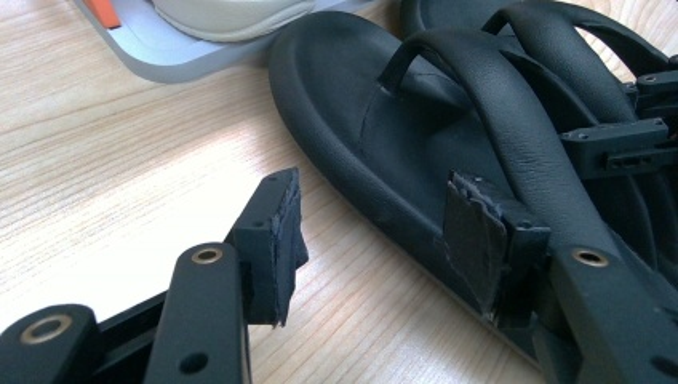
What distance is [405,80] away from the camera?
193mm

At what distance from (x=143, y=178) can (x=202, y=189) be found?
0.079 ft

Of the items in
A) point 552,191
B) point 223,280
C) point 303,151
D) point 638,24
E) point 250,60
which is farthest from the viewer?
point 638,24

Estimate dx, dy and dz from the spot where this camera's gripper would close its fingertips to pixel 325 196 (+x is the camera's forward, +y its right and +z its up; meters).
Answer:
(0.056, -0.017, 0.000)

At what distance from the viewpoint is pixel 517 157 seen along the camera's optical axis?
0.400 ft

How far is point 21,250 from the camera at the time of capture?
4.88 inches

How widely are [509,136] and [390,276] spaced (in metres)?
0.078

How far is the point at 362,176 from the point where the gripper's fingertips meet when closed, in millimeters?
32

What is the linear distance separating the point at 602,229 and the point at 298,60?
14.2cm

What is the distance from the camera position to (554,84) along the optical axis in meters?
0.169

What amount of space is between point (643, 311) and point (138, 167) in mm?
166

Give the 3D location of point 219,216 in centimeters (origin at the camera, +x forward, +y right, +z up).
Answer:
(14.9, -5.1, -1.1)

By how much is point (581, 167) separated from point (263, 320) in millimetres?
157

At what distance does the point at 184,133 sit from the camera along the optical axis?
6.30 inches

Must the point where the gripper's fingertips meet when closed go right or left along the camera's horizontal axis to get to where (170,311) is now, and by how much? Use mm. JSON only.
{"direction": "left", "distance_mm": 38}

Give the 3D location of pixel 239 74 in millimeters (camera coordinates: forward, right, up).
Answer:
(182, -53, 62)

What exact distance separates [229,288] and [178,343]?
0.013 metres

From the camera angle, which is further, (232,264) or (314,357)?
(314,357)

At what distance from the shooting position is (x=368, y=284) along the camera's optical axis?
0.156 m

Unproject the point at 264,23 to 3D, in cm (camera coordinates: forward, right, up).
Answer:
(16.3, -3.5, 8.0)

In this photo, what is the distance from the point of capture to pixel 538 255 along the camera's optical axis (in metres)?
0.073

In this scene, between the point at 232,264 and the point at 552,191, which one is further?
the point at 552,191

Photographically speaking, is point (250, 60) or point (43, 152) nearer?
point (43, 152)

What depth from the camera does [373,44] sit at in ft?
0.642

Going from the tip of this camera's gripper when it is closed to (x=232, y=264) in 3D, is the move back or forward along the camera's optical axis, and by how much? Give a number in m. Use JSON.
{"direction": "back", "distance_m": 0.043}

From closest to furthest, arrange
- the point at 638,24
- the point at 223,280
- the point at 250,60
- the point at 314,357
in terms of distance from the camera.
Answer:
the point at 223,280 < the point at 314,357 < the point at 250,60 < the point at 638,24

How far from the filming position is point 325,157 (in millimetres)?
147
